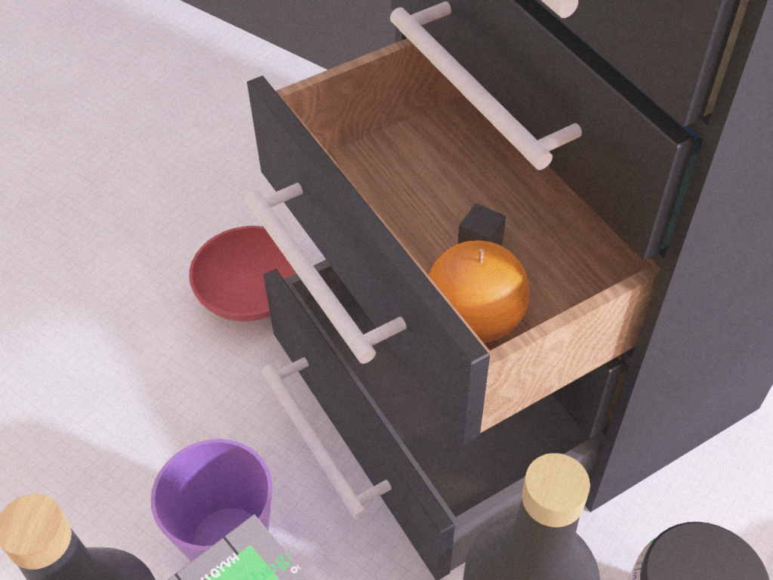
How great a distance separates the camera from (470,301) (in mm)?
583

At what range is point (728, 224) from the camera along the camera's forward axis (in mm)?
534

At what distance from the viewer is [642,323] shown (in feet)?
1.989

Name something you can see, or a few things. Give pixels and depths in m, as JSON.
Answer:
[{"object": "cup", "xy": [210, 493], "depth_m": 0.760}, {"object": "block", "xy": [482, 226], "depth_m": 0.647}]

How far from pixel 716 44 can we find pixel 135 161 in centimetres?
71.9

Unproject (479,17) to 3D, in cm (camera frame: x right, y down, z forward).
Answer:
(5.5, -16.0, 58.1)

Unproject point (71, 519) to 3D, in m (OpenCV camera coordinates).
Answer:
(-0.248, 0.181, 0.778)

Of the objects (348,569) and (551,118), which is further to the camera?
(348,569)

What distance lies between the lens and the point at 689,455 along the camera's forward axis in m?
0.806

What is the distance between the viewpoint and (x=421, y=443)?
31.61 inches

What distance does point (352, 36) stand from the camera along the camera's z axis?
156.5 cm

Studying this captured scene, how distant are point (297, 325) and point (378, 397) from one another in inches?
4.14

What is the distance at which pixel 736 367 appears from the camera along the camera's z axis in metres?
0.718

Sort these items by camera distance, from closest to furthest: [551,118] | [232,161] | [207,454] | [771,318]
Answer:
[551,118], [771,318], [207,454], [232,161]

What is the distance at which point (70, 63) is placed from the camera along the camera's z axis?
1.120 m

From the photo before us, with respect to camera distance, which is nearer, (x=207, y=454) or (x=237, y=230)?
(x=207, y=454)

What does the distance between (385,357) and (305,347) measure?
0.317 ft

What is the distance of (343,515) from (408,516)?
2.95 inches
